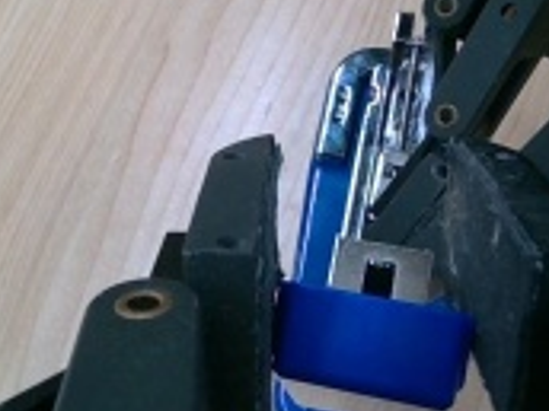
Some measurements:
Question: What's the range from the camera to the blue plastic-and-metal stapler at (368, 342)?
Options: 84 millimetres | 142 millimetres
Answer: 84 millimetres

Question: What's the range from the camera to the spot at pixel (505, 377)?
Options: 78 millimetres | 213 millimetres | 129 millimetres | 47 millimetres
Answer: 78 millimetres

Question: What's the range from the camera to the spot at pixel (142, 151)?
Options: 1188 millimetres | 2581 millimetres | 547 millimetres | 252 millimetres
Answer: 252 millimetres

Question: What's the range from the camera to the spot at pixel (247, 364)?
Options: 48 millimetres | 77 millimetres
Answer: 77 millimetres

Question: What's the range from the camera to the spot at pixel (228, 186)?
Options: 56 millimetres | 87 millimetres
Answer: 87 millimetres

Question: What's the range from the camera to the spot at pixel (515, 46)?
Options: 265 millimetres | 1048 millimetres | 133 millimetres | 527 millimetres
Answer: 133 millimetres

